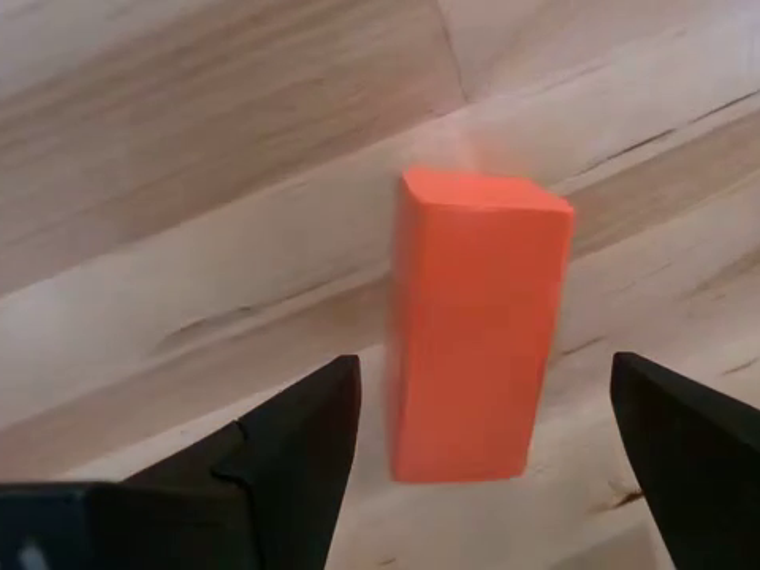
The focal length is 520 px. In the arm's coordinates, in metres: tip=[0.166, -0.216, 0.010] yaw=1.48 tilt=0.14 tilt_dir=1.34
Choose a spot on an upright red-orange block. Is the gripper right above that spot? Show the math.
Upright red-orange block: pixel (472, 323)
Going straight down, the gripper lands at: (494, 372)
Gap right in the picture ~ -0.006 m
Gap up in the picture ~ 0.013 m
Picture right, in the arm's axes = (cos(yaw), sin(yaw)) = (cos(1.48), sin(1.48)) = (0.091, 0.996)
Picture up, in the arm's axes = (-sin(yaw), cos(yaw)) = (-0.996, 0.091)
Move = gap right * picture right + gap up * picture up = -0.006 * (0.091, 0.996) + 0.013 * (-0.996, 0.091) = (-0.013, -0.005) m
Target = tip + move = (0.166, -0.216) + (-0.013, -0.005) = (0.153, -0.221) m
Length of the move = sqrt((-0.013)**2 + (-0.005)**2) = 0.014 m
Lined up (within 0.02 m)? 0.014 < 0.02, so yes
